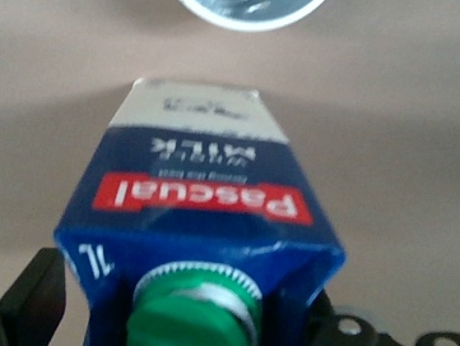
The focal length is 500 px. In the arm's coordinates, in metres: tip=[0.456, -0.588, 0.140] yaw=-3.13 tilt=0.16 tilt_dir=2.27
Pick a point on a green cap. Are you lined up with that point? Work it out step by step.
Green cap: at (194, 324)
Spot straight below the gripper: (164, 153)
Gap right in the image ≈ 0.003 m
Gap up in the image ≈ 0.022 m (measured in the arm's xy plane; from this camera angle, the point appears below the landing spot)
Image right, in the arm's axes = (cos(yaw), sin(yaw)) = (cos(-3.13), sin(-3.13)) = (-1.000, -0.012)
Image up, in the arm's axes = (-sin(yaw), cos(yaw)) = (0.012, -1.000)
Move = gap right * image right + gap up * image up = 0.003 * (-1.000, -0.012) + 0.022 * (0.012, -1.000) = (-0.003, -0.022) m
Target = tip + move = (0.456, -0.588) + (-0.003, -0.022) = (0.453, -0.610) m
Length of the move = sqrt((-0.003)^2 + (-0.022)^2) = 0.022 m
Lined up (within 0.02 m)? 0.022 >= 0.02, so no
